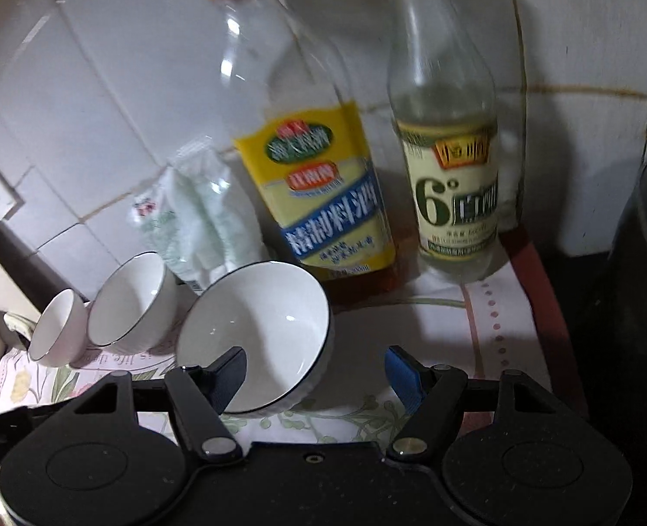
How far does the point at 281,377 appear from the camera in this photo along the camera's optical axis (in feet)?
0.784

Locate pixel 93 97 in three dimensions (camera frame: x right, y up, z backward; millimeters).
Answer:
(-188, 141, -191)

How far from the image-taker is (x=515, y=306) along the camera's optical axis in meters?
0.214

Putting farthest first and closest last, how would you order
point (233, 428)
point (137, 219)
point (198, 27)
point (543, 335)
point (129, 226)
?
point (129, 226) > point (137, 219) > point (233, 428) > point (543, 335) > point (198, 27)

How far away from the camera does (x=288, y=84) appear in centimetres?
15.6

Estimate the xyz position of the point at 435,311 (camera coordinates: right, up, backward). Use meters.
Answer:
(0.085, -0.036, -0.235)

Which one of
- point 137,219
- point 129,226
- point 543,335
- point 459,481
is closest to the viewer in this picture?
point 459,481

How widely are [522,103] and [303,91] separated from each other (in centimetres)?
16.2

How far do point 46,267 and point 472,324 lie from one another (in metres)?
0.566

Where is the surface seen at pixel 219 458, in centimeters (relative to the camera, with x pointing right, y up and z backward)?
(-1.9, -3.7, -5.0)

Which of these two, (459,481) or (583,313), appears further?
(583,313)

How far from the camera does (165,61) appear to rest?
0.584 feet

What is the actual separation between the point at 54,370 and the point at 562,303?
648mm

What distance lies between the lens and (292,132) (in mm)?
162

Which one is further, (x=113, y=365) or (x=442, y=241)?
(x=113, y=365)

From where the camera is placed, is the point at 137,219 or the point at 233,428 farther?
the point at 137,219

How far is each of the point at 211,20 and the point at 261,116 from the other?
90 mm

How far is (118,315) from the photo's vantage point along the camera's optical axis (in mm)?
315

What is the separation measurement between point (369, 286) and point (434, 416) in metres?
0.189

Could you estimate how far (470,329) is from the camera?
0.707ft

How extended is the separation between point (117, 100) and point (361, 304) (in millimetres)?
264

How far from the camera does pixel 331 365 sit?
23.3 centimetres

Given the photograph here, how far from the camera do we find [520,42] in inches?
5.92
